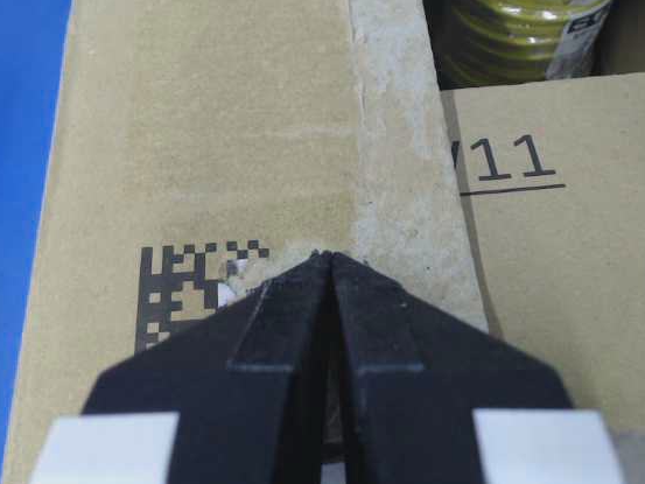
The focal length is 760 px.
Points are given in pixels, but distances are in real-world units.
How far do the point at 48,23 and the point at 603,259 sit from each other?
0.266 metres

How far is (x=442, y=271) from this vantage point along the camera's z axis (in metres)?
0.162

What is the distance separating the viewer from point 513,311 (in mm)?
166

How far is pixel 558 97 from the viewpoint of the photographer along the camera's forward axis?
19.7 centimetres

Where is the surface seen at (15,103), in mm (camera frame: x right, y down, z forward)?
(-126, -57, 314)

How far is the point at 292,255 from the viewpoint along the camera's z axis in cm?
16.8

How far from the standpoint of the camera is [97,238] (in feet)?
0.574

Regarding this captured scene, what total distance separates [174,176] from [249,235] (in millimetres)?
26

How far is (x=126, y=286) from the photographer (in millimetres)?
168

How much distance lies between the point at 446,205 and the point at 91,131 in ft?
0.297

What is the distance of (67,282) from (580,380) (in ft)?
0.373

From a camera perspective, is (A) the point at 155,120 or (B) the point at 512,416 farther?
(A) the point at 155,120

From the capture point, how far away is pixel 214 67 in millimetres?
200

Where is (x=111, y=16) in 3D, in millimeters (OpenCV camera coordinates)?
(-59, -63, 214)

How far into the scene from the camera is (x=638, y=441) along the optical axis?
0.160 metres

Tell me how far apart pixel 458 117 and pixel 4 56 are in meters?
0.219

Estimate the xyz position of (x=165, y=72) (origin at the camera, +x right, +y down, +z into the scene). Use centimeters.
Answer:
(-4.1, -4.5, 20.1)

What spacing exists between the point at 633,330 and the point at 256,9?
129mm

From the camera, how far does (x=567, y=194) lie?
0.182 meters

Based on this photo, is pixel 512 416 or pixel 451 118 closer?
pixel 512 416

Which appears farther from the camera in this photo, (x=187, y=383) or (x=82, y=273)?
(x=82, y=273)
